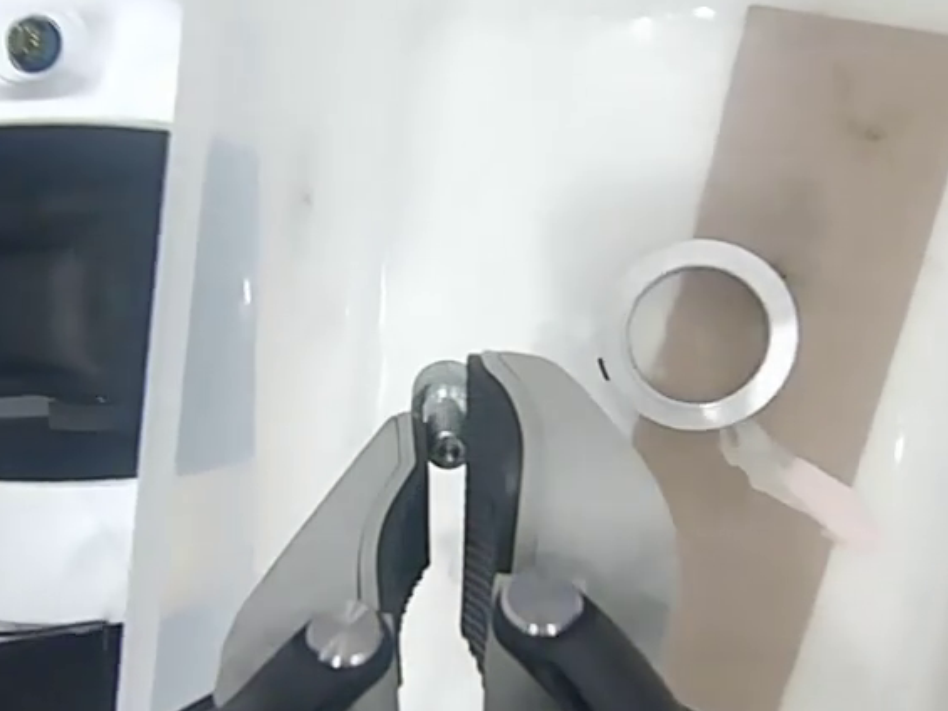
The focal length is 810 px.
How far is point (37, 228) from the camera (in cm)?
68.6
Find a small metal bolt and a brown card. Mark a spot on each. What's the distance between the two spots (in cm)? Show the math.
Small metal bolt: at (437, 398), depth ≈ 12.8 cm
Brown card: at (885, 119), depth ≈ 20.7 cm
Offset in the image plane ≈ 13.7 cm
Depth offset = 20.7 - 12.8 = 7.9 cm
Total distance = √(offset in the image plane² + depth offset²) = √(13.7² + 7.9²) = 15.8 cm
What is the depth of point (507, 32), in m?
0.227
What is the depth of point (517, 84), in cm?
22.8
